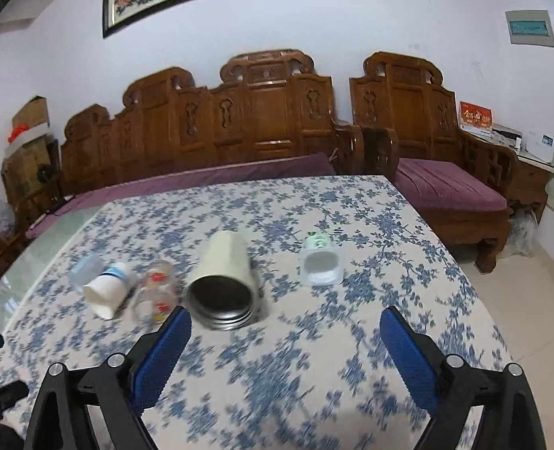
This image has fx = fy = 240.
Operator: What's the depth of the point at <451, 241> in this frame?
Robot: 85.3cm from the camera.
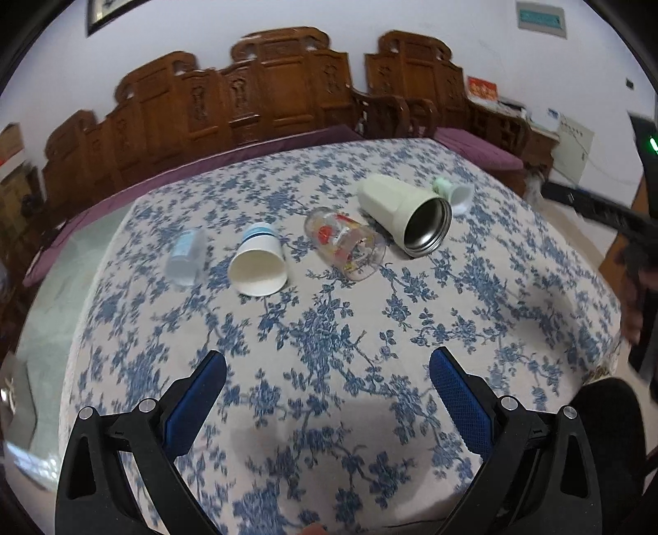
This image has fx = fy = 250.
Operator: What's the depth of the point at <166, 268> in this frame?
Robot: 29.8cm from the camera.
